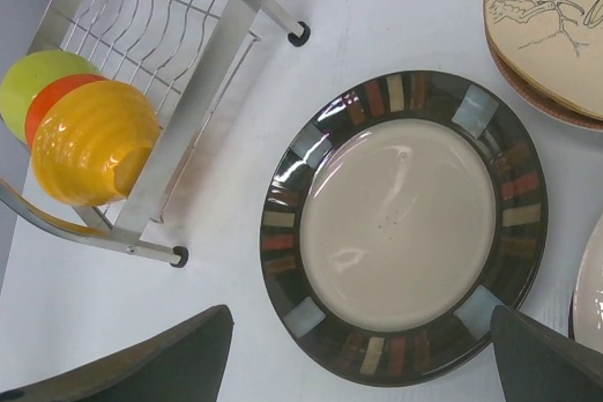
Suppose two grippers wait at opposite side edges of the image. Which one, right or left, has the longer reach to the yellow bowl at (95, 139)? Right
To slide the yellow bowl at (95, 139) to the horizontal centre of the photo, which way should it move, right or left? Right
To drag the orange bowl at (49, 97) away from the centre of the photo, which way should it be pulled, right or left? Left
